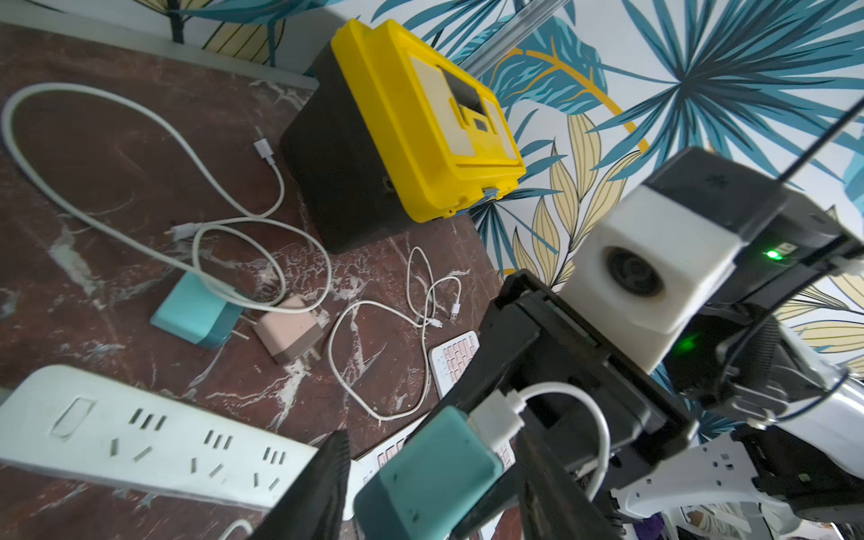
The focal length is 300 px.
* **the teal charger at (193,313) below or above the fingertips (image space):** Above
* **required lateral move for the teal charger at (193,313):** Left
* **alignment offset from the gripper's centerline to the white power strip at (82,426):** Left by 0.182 m / down by 0.052 m
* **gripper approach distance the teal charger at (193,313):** 0.113 m
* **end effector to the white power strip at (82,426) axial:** 0.044 m
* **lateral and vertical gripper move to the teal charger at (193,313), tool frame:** Left by 0.166 m / down by 0.034 m
